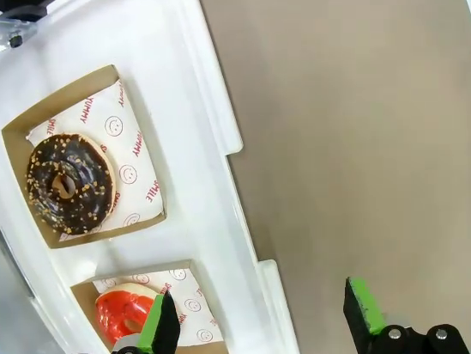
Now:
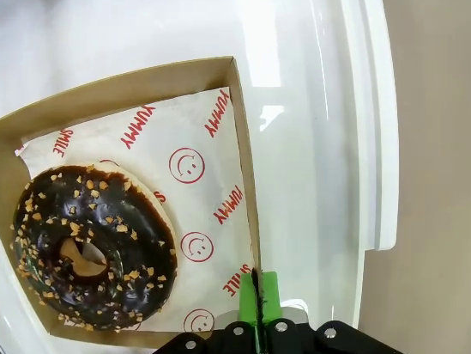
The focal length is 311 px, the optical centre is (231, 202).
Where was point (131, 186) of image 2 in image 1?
[82, 138]
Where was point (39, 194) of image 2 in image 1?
[38, 151]
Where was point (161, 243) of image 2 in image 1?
[99, 167]
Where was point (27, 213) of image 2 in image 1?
[32, 163]
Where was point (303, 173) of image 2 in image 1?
[175, 118]
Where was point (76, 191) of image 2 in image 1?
[55, 145]
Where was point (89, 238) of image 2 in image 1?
[64, 170]
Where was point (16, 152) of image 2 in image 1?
[26, 137]
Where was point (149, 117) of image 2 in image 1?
[91, 103]
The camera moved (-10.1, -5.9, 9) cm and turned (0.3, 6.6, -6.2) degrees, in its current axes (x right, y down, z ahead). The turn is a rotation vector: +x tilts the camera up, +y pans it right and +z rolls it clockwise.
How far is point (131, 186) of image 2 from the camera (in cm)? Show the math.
In image 1: (82, 138)
Lens distortion: too large to triangulate
Estimated depth ≈ 13.3 cm
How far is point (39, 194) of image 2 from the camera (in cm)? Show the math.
In image 1: (38, 151)
Lens distortion: too large to triangulate
Estimated depth ≈ 12.7 cm
